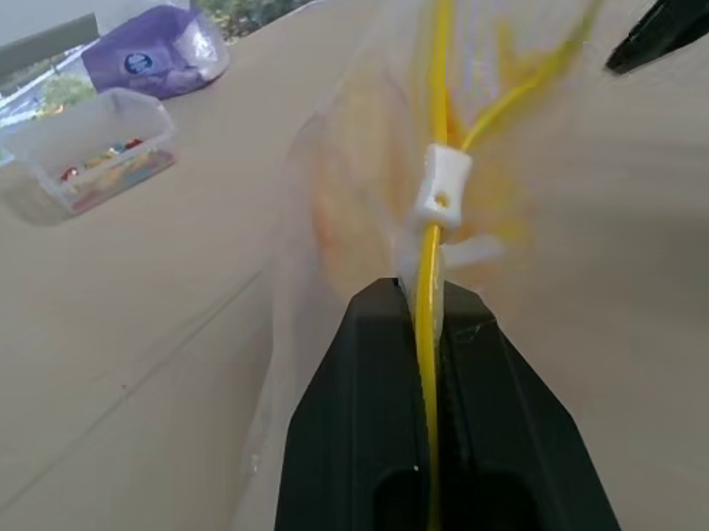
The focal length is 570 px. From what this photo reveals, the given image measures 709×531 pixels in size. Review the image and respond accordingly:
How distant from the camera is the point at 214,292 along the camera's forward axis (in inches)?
9.43

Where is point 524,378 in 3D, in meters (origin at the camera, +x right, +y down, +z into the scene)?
(0.020, 0.014, 0.068)

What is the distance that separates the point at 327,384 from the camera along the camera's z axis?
0.226ft

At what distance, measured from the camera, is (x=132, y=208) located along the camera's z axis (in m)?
0.335

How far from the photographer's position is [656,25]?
115 mm

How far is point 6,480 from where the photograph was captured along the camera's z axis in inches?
7.13

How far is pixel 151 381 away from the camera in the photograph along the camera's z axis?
20.3cm

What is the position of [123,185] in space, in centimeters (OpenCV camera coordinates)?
(-14.7, -5.1, 35.8)

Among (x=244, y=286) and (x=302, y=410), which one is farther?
(x=244, y=286)

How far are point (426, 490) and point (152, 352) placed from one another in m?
0.178

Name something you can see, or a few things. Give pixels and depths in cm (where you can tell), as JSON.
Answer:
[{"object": "clear plastic bag", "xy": [367, 192]}, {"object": "purple tissue packet", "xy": [153, 46], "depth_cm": 47.4}]

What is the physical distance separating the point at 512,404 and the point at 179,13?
1.659 feet

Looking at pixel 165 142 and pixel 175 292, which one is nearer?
pixel 175 292

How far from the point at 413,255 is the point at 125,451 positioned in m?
0.139

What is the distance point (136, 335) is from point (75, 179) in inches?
6.72

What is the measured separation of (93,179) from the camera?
1.154 feet

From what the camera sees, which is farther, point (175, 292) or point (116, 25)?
point (116, 25)

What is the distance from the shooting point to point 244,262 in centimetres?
25.3
